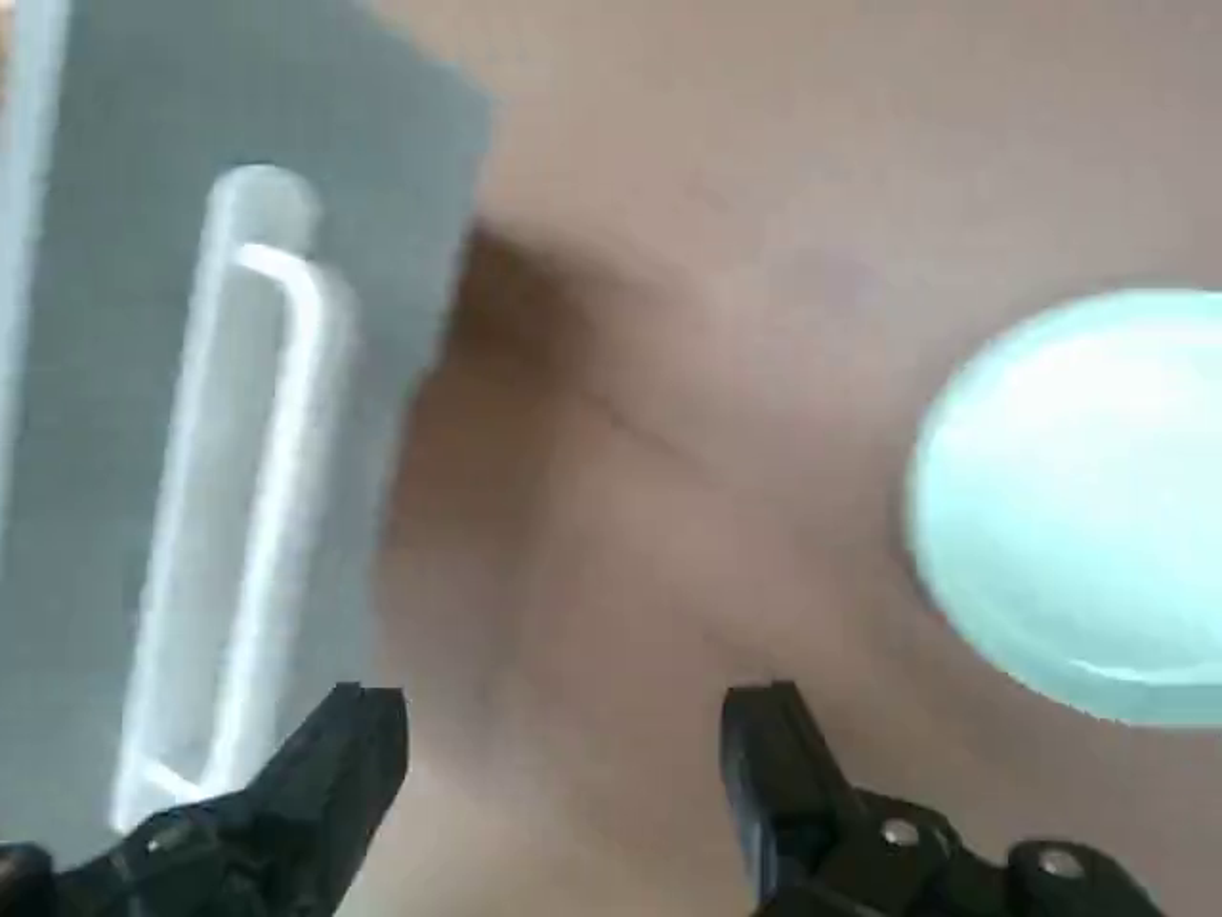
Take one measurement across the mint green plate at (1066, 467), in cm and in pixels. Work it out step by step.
Real size ≈ 18.1 cm
Edge pixels: (1064, 306), (1064, 702)
Size in pixels = 702 - 306 = 396 px
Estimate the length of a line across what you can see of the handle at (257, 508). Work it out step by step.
Real size ≈ 4.4 cm
Edge pixels: (161, 492), (319, 519)
Size in pixels = √((319 - 161)² + (519 - 492)²) = 160 px
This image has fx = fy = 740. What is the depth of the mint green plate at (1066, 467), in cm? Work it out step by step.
Depth = focal length · real size / size in pixels = 740 · 18.1 / 396 = 33.8 cm
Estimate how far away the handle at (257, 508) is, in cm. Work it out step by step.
Depth = focal length · real size / size in pixels = 740 · 4.4 / 160 = 20.4 cm
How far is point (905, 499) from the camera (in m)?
0.369
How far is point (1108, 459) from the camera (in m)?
0.331
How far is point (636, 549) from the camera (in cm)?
43.5
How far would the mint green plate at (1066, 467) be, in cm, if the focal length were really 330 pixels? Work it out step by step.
Depth = focal length · real size / size in pixels = 330 · 18.1 / 396 = 15.1 cm
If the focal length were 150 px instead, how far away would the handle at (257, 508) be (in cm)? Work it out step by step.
Depth = focal length · real size / size in pixels = 150 · 4.4 / 160 = 4.1 cm
